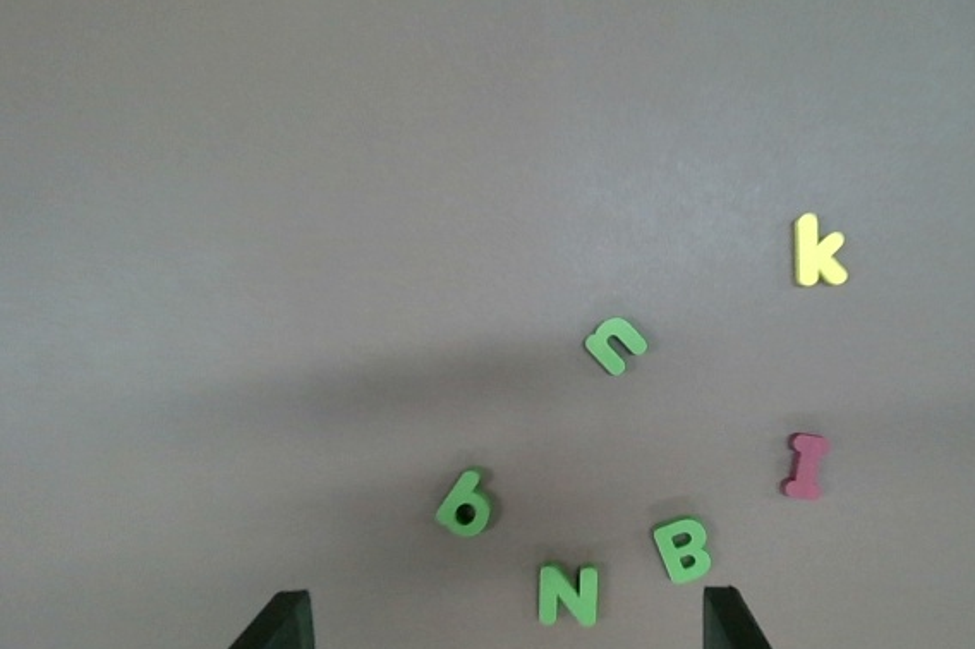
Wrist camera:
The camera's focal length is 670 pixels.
What width must the gripper clear to close on the small green letter at pixel [680, 539]? 22 mm
Compute the depth of the small green letter at pixel [680, 539] in camera coordinates. 337 mm
